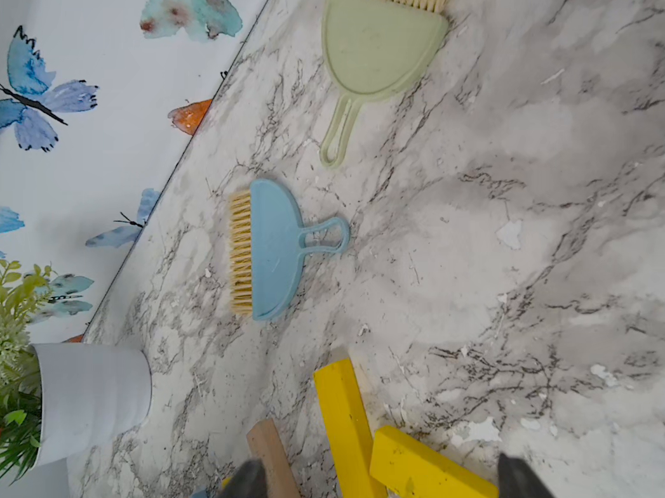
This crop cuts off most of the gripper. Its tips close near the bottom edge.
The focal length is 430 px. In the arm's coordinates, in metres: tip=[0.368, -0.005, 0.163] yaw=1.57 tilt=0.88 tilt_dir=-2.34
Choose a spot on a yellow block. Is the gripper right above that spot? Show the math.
Yellow block: pixel (450, 493)
Going straight down, the gripper lands at: (580, 379)
Error right in the image ≈ -0.069 m
Error up in the image ≈ -0.067 m
Image right, in the arm's axes = (cos(yaw), sin(yaw)) = (cos(1.57), sin(1.57)) = (0.001, 1.000)
Image up, in the arm's axes = (-sin(yaw), cos(yaw)) = (-1.000, 0.001)
Move = error right × image right + error up × image up = -0.069 × (0.001, 1.000) + (-0.067) × (-1.000, 0.001) = (0.067, -0.069) m
Target = tip + move = (0.368, -0.005) + (0.067, -0.069) = (0.435, -0.074) m
Length of the move = √(0.067² + (-0.069)²) = 0.096 m
Lined up (within 0.02 m)? 0.096 ≥ 0.02, so no
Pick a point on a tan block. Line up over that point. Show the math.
Tan block: pixel (263, 435)
Going straight down, the gripper lands at: (580, 379)
Error right in the image ≈ -0.250 m
Error up in the image ≈ -0.074 m
Image right, in the arm's axes = (cos(yaw), sin(yaw)) = (cos(1.57), sin(1.57)) = (0.001, 1.000)
Image up, in the arm's axes = (-sin(yaw), cos(yaw)) = (-1.000, 0.001)
Move = error right × image right + error up × image up = -0.250 × (0.001, 1.000) + (-0.074) × (-1.000, 0.001) = (0.074, -0.250) m
Target = tip + move = (0.368, -0.005) + (0.074, -0.250) = (0.442, -0.255) m
Length of the move = √(0.074² + (-0.250)²) = 0.261 m
Lined up before moving (within 0.02 m)? 0.261 ≥ 0.02, so no
